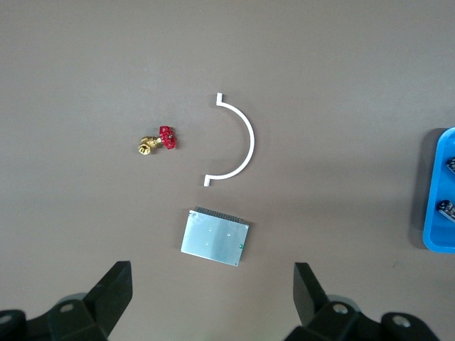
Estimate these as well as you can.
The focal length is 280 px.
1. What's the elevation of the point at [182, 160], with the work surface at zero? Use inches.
around 0.0 in
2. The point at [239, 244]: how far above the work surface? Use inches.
around 1.5 in
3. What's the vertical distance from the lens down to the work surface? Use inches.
around 23.6 in
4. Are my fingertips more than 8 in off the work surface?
yes
